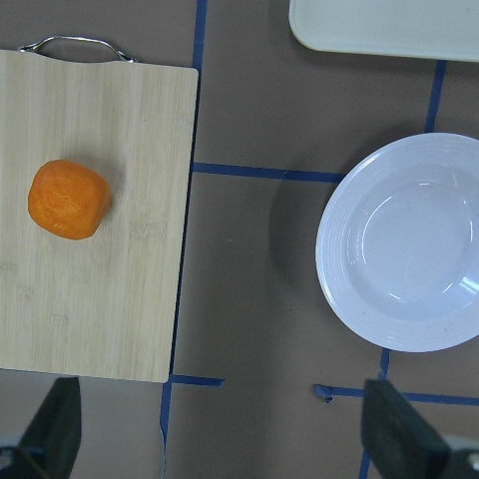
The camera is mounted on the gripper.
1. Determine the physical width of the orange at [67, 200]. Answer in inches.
The estimated width of the orange at [67, 200] is 3 inches.
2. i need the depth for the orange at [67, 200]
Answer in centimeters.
Relative to the camera, the orange at [67, 200] sits at a depth of 41 centimeters.
